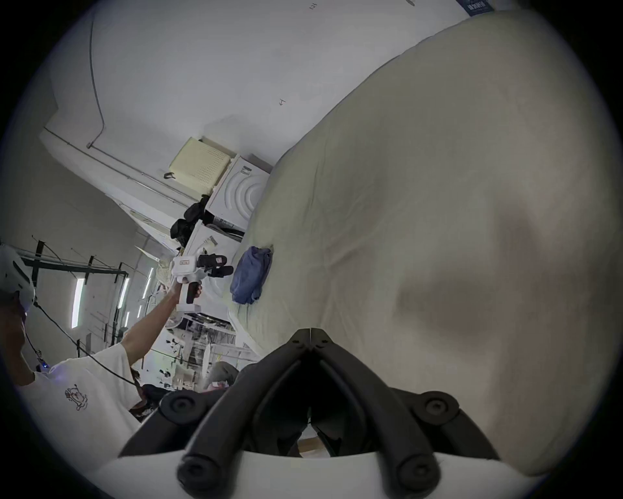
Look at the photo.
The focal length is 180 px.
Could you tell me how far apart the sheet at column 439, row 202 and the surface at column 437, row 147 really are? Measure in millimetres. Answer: 90
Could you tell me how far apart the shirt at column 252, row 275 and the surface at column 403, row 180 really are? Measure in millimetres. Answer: 429
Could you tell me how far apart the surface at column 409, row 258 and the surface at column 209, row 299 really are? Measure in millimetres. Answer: 1247
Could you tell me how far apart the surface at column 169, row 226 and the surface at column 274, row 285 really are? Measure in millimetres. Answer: 2546
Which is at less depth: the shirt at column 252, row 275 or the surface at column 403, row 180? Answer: surface at column 403, row 180
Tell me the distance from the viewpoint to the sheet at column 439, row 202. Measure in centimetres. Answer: 16.1
